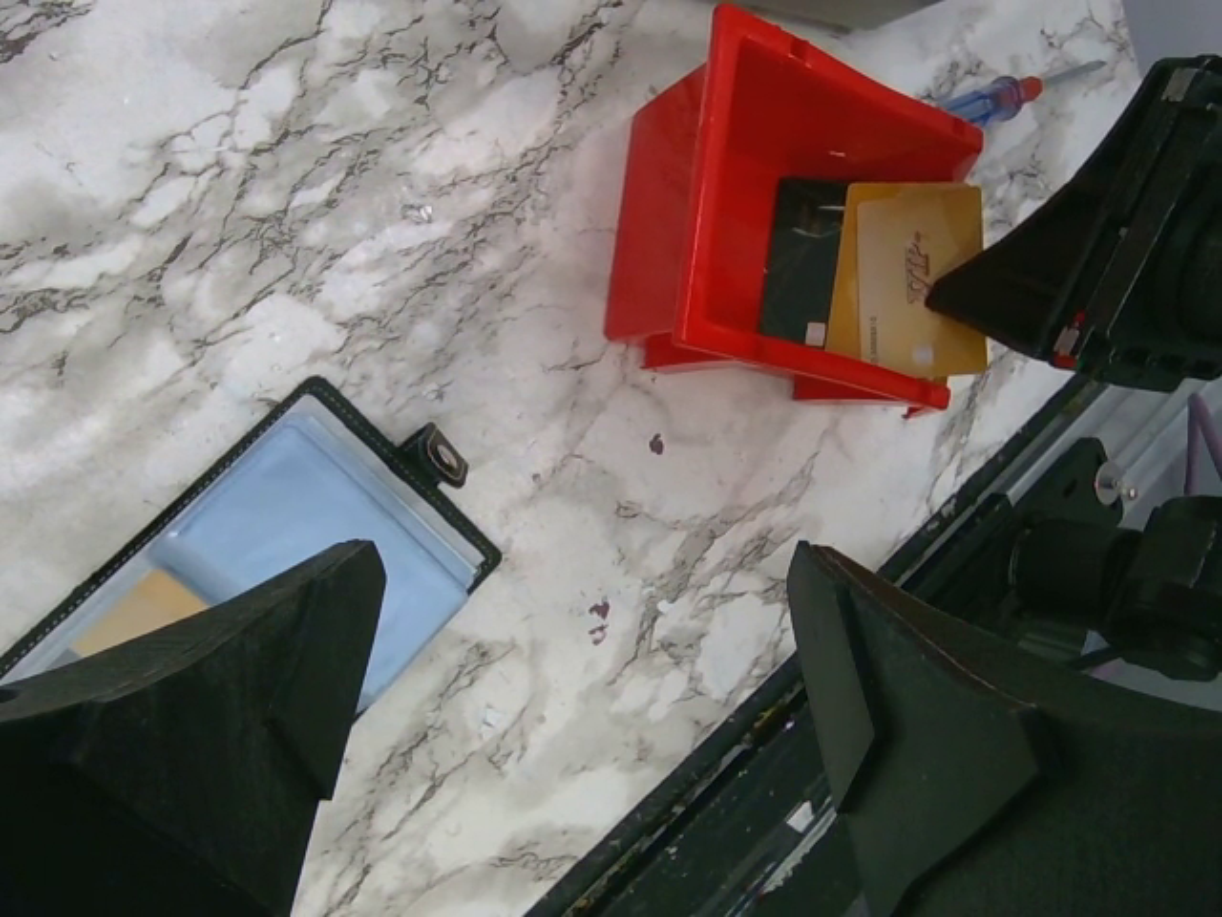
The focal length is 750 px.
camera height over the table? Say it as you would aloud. Two hundred ninety-eight millimetres.
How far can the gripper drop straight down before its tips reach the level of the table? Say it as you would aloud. One hundred sixty-five millimetres.
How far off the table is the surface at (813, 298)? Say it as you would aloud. Twenty-two millimetres.
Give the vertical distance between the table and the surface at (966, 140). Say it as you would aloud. Eighty millimetres.
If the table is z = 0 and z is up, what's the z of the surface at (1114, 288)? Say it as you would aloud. One hundred fifty-eight millimetres.
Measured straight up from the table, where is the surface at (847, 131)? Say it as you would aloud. Fifty-five millimetres.
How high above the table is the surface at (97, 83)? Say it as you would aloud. Zero millimetres.
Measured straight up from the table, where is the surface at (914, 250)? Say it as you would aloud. Fifty-seven millimetres.
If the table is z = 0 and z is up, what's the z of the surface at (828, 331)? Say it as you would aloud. Twenty-nine millimetres.
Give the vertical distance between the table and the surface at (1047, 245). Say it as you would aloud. One hundred twenty-two millimetres.
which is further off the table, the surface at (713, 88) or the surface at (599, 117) The surface at (713, 88).
